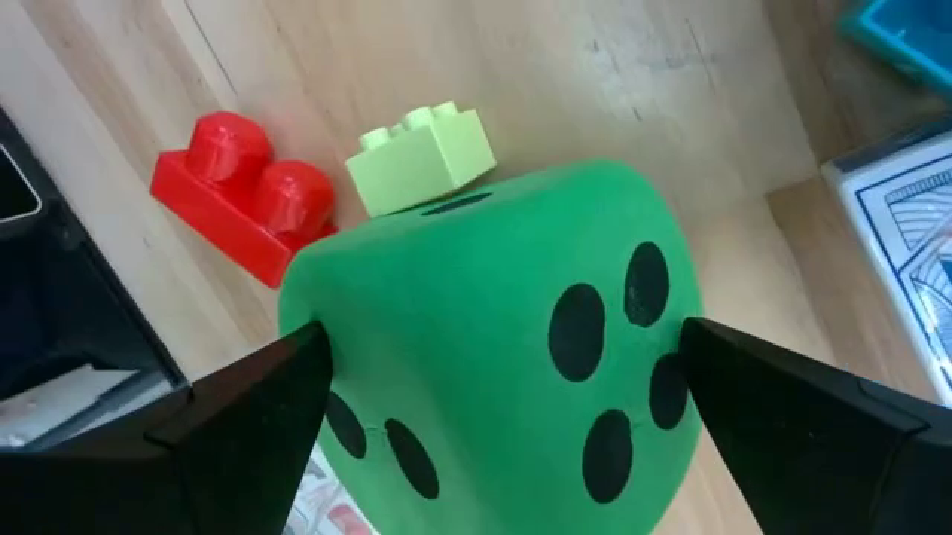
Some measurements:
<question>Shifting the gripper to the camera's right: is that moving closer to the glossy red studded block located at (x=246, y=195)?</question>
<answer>No.</answer>
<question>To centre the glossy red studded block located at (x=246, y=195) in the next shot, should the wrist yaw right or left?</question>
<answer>Left.</answer>
